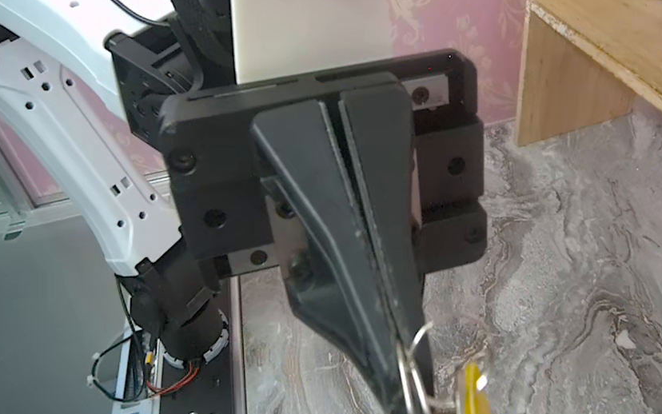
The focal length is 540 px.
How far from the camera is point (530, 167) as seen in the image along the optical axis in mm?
735

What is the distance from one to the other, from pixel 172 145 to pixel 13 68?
1.118 feet

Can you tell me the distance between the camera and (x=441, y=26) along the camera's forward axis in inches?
30.43

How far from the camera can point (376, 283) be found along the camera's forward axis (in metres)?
0.116

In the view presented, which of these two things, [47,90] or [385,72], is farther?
[47,90]

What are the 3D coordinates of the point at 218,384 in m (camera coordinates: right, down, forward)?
(-0.110, 0.167, 0.574)

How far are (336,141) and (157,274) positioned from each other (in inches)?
15.33

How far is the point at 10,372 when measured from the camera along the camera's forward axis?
635 mm

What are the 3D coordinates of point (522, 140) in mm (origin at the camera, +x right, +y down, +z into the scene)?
(285, -93, 765)

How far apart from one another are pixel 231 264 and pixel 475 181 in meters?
0.088

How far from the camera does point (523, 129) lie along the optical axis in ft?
2.469

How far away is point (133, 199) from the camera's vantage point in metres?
0.487

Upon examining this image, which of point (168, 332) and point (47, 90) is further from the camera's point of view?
point (168, 332)

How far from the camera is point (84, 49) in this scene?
314 millimetres

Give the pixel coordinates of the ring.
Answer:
[411,376]

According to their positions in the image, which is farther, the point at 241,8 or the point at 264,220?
the point at 264,220

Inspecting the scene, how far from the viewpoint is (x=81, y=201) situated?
1.543 feet

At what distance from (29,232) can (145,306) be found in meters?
0.386
